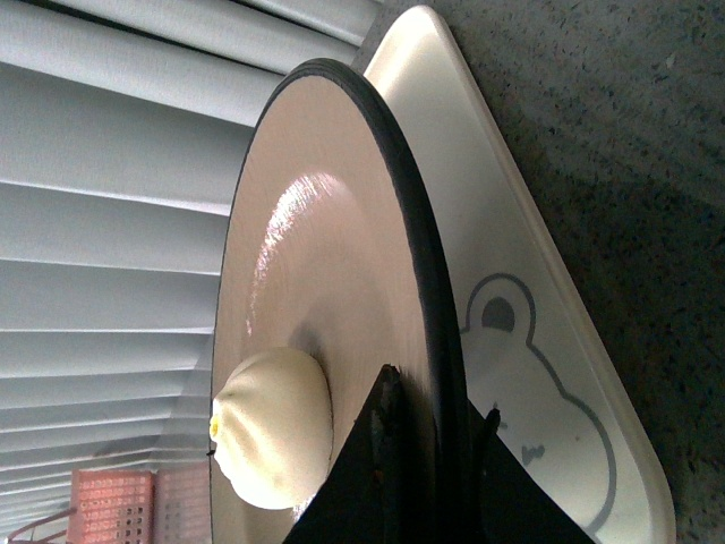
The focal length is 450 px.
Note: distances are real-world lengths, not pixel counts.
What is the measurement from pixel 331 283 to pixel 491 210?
0.07 metres

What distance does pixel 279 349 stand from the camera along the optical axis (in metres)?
0.17

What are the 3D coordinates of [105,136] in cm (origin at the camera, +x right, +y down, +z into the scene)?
(-19.8, -10.9, 34.5)

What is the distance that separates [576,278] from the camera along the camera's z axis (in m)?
0.14

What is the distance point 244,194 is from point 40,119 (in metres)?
0.22

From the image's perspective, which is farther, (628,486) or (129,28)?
(129,28)

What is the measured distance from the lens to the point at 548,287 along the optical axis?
14.7 centimetres

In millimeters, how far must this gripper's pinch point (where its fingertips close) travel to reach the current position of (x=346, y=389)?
50

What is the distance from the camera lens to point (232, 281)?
0.830 ft

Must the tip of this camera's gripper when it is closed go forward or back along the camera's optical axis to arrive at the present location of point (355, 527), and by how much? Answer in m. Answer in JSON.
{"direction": "back", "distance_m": 0.043}

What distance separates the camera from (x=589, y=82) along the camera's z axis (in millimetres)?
148

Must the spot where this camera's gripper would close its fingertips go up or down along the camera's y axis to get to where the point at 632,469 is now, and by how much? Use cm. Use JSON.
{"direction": "down", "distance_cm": 2.8}

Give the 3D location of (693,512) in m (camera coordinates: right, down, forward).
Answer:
(0.082, 0.058, 0.110)

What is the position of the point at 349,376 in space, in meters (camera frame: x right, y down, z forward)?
(-0.004, 0.032, 0.145)

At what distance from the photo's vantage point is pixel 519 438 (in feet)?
0.50

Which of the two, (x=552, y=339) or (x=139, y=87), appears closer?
(x=552, y=339)

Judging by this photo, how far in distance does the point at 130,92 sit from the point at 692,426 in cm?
33.0

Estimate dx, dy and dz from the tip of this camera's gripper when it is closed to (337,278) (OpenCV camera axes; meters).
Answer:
(-0.017, -0.022, 0.054)

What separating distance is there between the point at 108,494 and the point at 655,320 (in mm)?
1315

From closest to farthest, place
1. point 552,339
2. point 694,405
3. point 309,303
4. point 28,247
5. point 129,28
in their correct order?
point 694,405
point 552,339
point 309,303
point 129,28
point 28,247

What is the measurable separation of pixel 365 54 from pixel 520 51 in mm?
136

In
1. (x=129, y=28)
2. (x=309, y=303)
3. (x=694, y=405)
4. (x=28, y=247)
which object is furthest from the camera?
(x=28, y=247)

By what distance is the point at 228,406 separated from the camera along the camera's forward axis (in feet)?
0.50

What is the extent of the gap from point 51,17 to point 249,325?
21.0cm

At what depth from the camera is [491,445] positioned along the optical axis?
0.234 feet

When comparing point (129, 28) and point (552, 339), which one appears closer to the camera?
point (552, 339)

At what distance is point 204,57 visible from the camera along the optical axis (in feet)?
0.92
